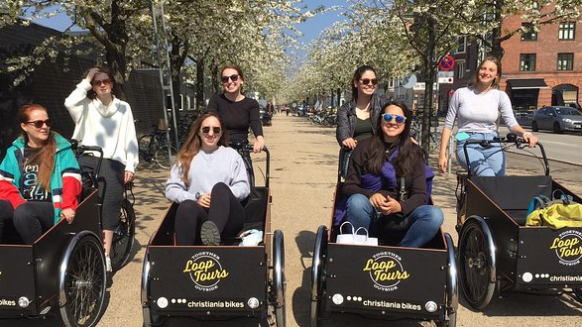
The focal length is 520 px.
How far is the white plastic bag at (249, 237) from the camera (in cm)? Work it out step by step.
Edges: (238, 237), (263, 237)
Actual size: about 17.9 cm
Size in pixels = 263 - 238 = 25 px
Distance from the camera = focal length * actual size / size in pixels = 520 * 17.9 / 25 = 372.3 cm
